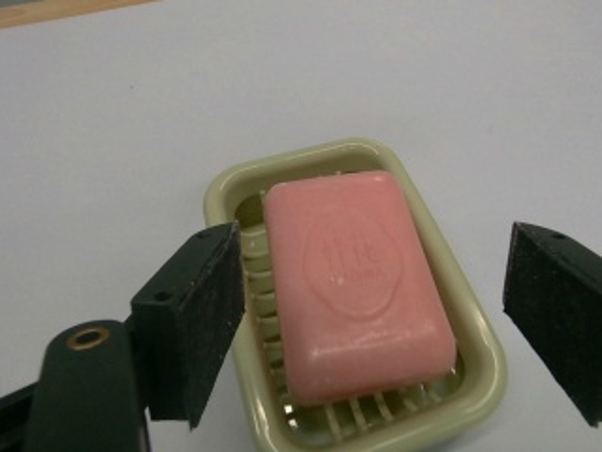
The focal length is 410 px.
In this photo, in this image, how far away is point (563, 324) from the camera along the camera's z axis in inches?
2.99

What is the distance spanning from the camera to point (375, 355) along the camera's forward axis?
121 millimetres

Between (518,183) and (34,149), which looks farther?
(34,149)

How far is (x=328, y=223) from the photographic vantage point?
14.2 cm

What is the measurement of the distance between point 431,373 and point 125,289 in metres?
0.13

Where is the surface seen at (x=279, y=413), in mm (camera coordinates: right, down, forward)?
(-6, 57, 126)

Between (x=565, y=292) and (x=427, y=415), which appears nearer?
(x=565, y=292)

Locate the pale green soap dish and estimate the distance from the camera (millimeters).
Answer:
(476, 355), 132 millimeters

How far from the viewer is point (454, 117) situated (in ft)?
0.75

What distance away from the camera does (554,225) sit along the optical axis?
0.19 m

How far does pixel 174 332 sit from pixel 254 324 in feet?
0.25

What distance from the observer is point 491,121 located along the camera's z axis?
0.22 meters

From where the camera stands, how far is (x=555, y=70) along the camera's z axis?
0.24m

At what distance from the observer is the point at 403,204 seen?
14.7cm

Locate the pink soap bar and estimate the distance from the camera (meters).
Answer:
(356,283), 0.130 meters

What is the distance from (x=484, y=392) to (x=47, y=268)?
185mm

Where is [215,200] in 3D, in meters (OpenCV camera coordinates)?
(-0.033, -0.010, 0.165)

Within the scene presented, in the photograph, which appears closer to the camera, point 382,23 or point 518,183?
point 518,183

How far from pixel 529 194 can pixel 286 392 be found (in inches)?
6.02
